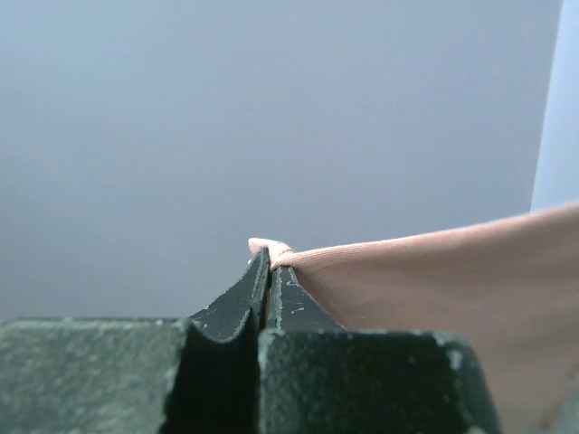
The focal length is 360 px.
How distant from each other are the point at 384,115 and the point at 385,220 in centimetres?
22.2

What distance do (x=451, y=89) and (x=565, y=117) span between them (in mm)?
278

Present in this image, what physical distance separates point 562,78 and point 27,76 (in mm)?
1011

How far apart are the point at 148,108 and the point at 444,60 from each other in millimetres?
567

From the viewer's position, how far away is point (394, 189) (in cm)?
75.5

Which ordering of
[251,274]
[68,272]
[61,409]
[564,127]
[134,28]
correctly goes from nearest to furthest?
[61,409] < [251,274] < [134,28] < [68,272] < [564,127]

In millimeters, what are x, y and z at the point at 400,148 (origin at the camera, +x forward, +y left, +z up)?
(730, -232, 146)

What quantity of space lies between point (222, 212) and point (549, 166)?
2.514 feet

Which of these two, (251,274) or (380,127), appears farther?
(380,127)

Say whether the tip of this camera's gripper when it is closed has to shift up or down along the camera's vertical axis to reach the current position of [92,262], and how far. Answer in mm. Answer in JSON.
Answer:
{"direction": "down", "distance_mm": 58}

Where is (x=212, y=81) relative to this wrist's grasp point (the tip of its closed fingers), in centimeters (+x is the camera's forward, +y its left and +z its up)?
(43.6, 12.0, 24.6)

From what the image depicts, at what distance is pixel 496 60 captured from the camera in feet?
2.392

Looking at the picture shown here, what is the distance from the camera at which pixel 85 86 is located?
546 millimetres

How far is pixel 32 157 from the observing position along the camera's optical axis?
55.2 centimetres

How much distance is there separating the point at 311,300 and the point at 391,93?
0.678 meters

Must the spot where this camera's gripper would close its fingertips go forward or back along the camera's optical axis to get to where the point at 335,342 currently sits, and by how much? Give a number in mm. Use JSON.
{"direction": "back", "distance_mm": 117}

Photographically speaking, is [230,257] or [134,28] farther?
[230,257]

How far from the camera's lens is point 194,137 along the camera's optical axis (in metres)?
0.607

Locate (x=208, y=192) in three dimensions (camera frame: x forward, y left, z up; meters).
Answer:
(0.646, 0.145, 0.050)

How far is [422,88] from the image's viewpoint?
0.702 m

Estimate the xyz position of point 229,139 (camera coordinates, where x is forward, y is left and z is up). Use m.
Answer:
(0.625, 0.104, 0.141)

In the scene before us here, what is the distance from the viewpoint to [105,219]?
60.6 centimetres

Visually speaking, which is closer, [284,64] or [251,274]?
[251,274]

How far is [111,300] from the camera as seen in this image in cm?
64.1

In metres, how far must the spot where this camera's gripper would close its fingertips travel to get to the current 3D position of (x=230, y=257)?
0.550

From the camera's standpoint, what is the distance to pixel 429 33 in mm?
669

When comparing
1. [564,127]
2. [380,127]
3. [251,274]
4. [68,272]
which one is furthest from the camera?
[564,127]
